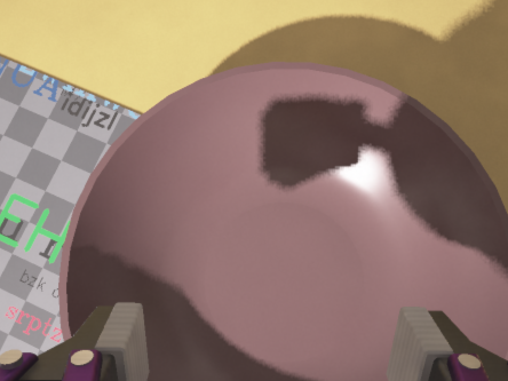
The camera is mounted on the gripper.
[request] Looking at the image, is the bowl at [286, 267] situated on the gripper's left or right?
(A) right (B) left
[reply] A
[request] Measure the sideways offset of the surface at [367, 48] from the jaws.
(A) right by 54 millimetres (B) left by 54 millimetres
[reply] A
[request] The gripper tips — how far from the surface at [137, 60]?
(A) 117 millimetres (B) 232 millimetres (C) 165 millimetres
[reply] C
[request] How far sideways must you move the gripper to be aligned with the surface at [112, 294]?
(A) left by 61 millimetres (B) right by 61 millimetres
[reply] A
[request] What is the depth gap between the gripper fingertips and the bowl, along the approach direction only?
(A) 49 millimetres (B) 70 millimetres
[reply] B
